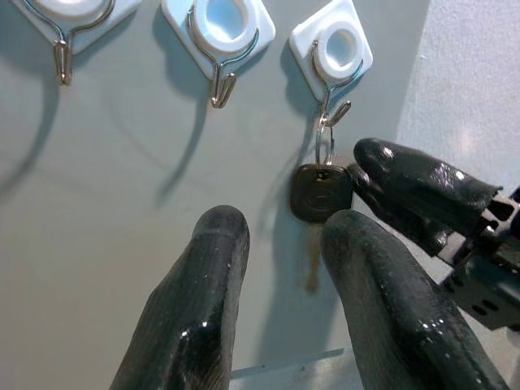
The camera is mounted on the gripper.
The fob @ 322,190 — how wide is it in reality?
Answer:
About 3.4 cm.
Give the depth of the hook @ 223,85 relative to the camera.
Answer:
About 15.9 cm.
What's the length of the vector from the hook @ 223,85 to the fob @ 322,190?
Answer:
About 7.5 cm.
